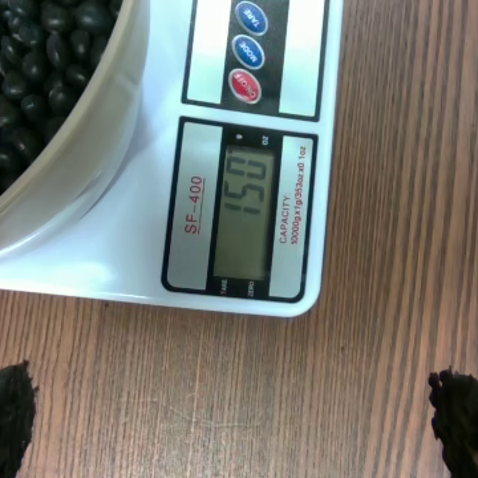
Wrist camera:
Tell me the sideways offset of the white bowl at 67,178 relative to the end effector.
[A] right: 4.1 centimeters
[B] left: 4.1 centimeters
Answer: B
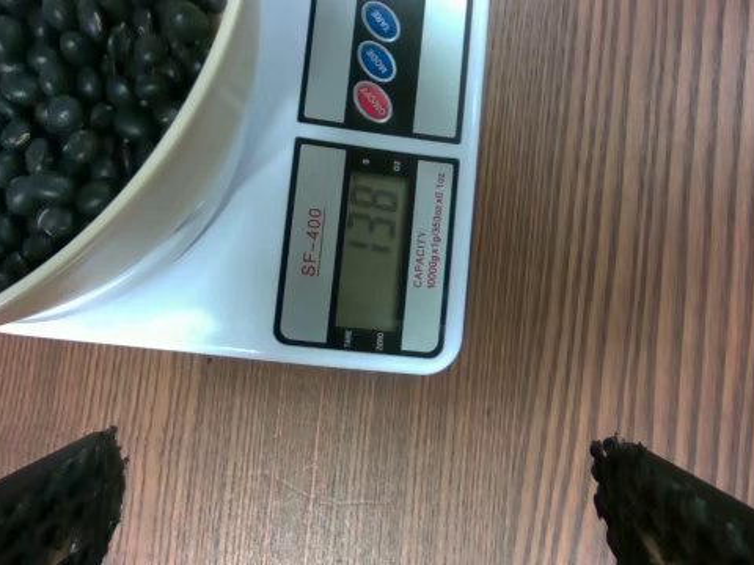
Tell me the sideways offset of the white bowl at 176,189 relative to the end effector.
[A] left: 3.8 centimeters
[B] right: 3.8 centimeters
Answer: A
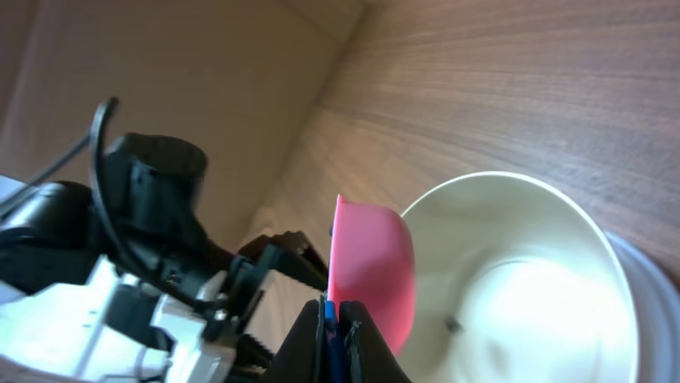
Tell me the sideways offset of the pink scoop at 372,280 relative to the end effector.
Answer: Right: 1.2 centimeters
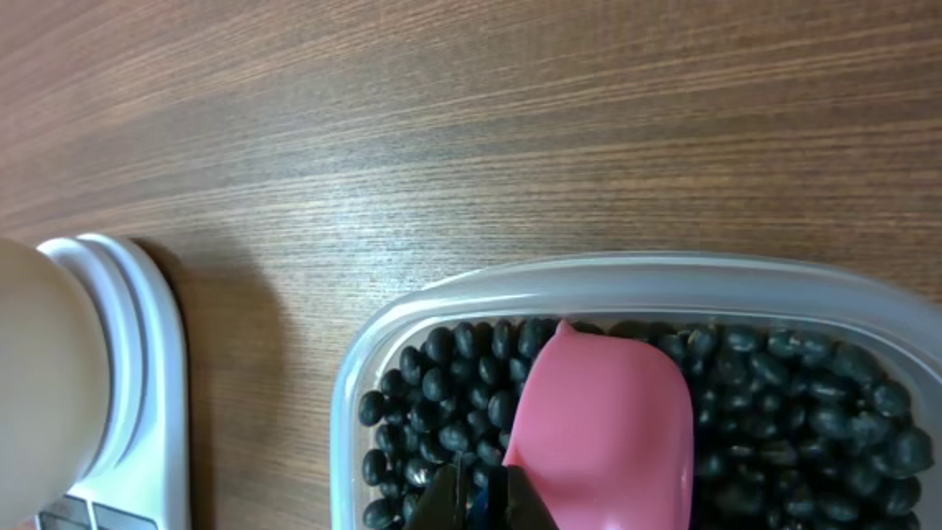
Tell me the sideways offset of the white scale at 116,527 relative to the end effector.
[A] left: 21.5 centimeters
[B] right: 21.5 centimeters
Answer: A
